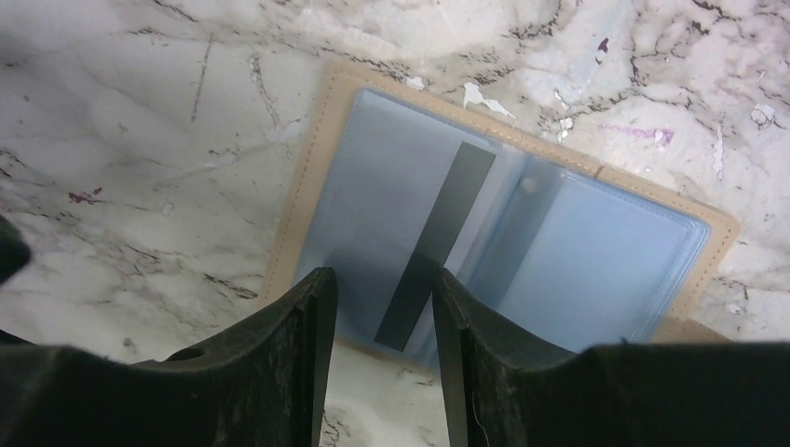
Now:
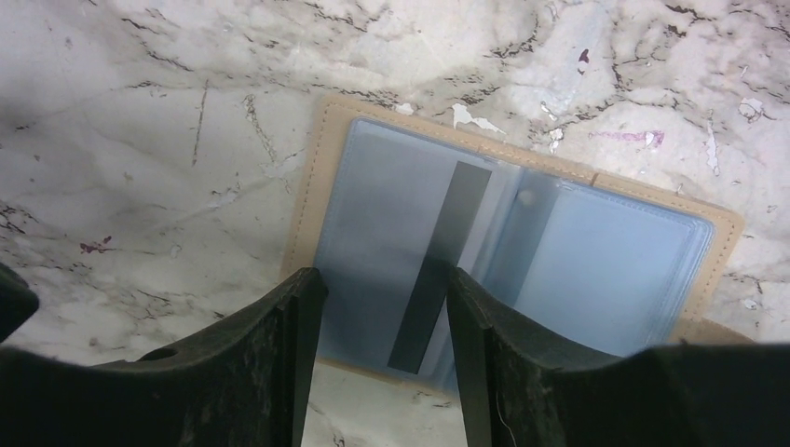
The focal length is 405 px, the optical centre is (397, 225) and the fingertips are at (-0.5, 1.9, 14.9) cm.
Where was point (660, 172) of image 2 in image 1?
[664, 171]
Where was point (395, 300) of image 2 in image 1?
[387, 279]
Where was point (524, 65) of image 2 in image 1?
[542, 49]
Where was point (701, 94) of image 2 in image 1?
[715, 96]
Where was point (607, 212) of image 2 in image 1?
[608, 207]
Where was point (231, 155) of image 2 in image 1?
[232, 115]
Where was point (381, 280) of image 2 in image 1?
[374, 257]
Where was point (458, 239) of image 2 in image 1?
[456, 221]
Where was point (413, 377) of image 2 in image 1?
[398, 354]
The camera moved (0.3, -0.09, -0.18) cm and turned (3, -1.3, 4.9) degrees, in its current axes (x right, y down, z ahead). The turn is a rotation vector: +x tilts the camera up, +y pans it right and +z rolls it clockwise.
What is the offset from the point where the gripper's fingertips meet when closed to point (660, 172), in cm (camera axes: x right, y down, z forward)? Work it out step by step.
Same point in image 1: (664, 171)
Lens distortion: small
Corrected for the turn = (664, 171) rotated by (-3, 1.3, -4.9) degrees = (671, 169)
Shift in x = 671 - 660 = 11 px
Pixels from centre = 671 - 397 = 274 px
Depth = (focal length * move right - pixels from centre * move ahead) / shift = (405 * 0.3 - 274 * (-0.18)) / 11 = (121.5 - (-49.32)) / 11 = 170.82 / 11 = 15.5 cm
Right of the camera ≈ 10.2 cm
Down from the camera ≈ -2.1 cm
From the fingertips = (right, down, depth) - fingertips = (10.2, -2.1, 15.5) - (-0.5, 1.9, 14.9) = (10.7, -4.0, 0.6) cm
Between the fingers? no
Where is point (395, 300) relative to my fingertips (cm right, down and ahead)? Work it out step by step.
Same point in image 1: (387, 279)
Lens distortion: small
Corrected for the turn = (387, 279) rotated by (-3, 1.3, -4.9) degrees = (402, 301)
Shift in x = 402 - 395 = 7 px, too small to triangulate
Estimated depth ≈ 15.9 cm
Right of the camera = (x - centre x) * depth / focal length = (395 - 397) * 15.9 / 405 = -0.1 cm
Down from the camera = (y - centre y) * depth / focal length = (300 - 225) * 15.9 / 405 = 2.9 cm
From the fingertips = (right, down, depth) - fingertips = (-0.1, 2.9, 15.9) - (-0.5, 1.9, 14.9) = (0.4, 1.0, 1.0) cm
Between the fingers? maybe
